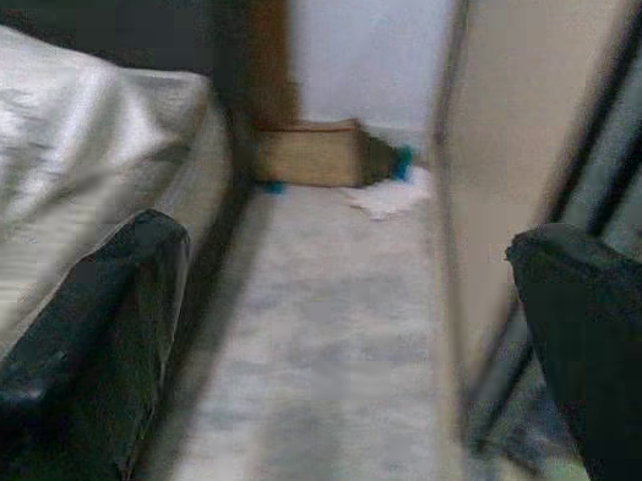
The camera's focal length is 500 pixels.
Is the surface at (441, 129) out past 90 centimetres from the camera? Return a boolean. true
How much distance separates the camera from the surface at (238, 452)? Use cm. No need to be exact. Its depth is about 81 centimetres.
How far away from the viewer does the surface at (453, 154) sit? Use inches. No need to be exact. 41 inches.
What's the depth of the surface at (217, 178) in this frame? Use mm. Around 920 millimetres.
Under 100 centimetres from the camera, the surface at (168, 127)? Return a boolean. true
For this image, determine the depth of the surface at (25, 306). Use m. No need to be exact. I'd estimate 0.48 metres.
